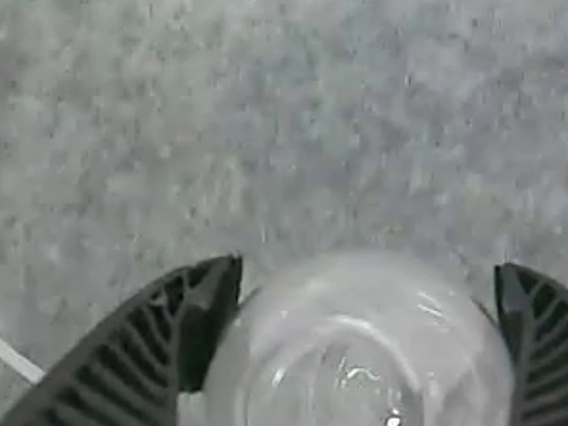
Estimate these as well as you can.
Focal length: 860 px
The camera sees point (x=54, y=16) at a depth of 9 inches.
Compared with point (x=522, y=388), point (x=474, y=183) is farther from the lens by 4 inches.
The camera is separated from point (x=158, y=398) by 4 inches.
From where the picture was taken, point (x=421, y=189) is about 8 inches away.
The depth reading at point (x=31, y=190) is 9 inches.
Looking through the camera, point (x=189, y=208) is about 9 inches away.
